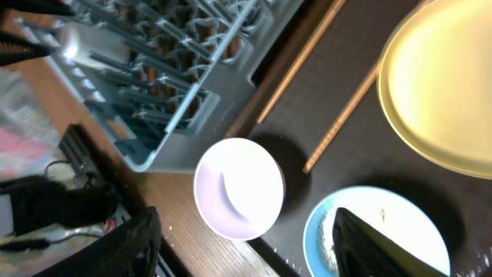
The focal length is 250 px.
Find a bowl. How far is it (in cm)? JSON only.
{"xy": [238, 184], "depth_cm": 33.7}
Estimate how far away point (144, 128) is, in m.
0.39
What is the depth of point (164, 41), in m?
0.41
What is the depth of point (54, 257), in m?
0.34
